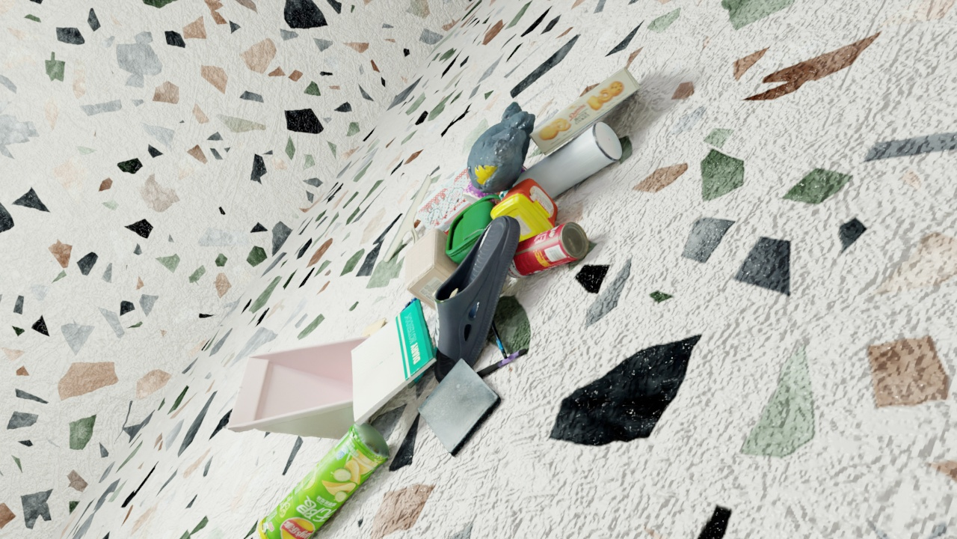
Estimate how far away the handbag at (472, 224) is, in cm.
120.4
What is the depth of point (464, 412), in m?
0.91
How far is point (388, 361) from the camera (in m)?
1.06
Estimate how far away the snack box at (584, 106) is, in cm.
114.2
